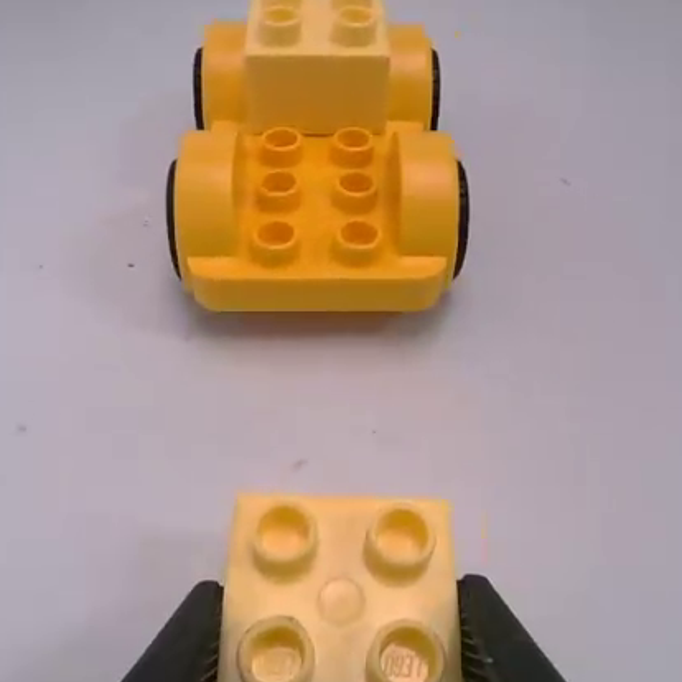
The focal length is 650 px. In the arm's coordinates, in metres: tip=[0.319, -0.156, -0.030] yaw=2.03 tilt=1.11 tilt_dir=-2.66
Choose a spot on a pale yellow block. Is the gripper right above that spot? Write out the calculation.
Pale yellow block: pixel (317, 83)
Going straight down, the gripper lands at: (340, 620)
Error right in the image ≈ -0.004 m
Error up in the image ≈ 0.110 m
Image right, in the arm's axes = (cos(yaw), sin(yaw)) = (cos(2.03), sin(2.03)) = (-0.443, 0.896)
Image up, in the arm's axes = (-sin(yaw), cos(yaw)) = (-0.896, -0.443)
Move = error right × image right + error up × image up = -0.004 × (-0.443, 0.896) + 0.110 × (-0.896, -0.443) = (-0.097, -0.052) m
Goal = tip + move = (0.319, -0.156) + (-0.097, -0.052) = (0.222, -0.208) m
Length of the move = √((-0.097)² + (-0.052)²) = 0.110 m
Lined up (within 0.02 m)? 0.110 ≥ 0.02, so no
